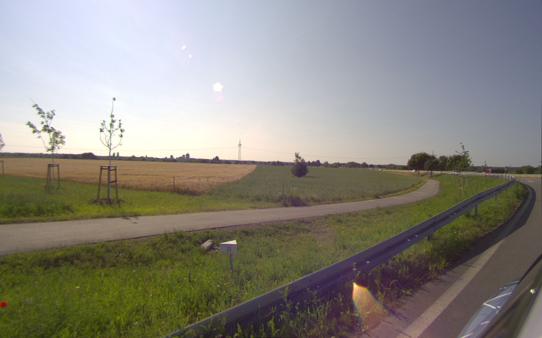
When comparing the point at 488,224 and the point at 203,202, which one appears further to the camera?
the point at 203,202

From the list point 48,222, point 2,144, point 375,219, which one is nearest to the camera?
point 48,222

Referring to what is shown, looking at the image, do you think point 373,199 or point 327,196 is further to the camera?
point 373,199

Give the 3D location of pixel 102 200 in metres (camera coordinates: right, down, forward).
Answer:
(-7.71, 1.58, 13.08)

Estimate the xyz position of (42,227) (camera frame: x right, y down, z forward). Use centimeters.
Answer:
(-624, 165, 776)

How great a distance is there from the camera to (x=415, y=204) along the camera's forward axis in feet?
66.7

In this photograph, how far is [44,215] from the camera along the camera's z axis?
9.29 metres

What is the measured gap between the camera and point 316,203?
1777 cm

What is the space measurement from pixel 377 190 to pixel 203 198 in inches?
765

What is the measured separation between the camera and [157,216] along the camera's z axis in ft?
33.2

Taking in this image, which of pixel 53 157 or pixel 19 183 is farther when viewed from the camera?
pixel 19 183

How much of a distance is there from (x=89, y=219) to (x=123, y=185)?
14032 millimetres

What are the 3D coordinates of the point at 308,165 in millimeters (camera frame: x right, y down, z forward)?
(11406, -160, 77581)

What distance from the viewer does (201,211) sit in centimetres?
1193

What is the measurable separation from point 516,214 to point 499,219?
1.51 meters

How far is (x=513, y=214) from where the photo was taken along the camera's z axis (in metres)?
8.81

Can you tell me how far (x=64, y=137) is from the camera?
20.9 meters

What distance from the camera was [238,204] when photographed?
48.5ft

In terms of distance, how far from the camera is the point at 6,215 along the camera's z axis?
9005 millimetres

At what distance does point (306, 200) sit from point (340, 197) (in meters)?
4.86

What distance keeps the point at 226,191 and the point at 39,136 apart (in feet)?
45.1

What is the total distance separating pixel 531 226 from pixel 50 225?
12814mm

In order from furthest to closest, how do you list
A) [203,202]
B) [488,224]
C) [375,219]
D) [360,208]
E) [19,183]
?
[19,183], [360,208], [203,202], [375,219], [488,224]
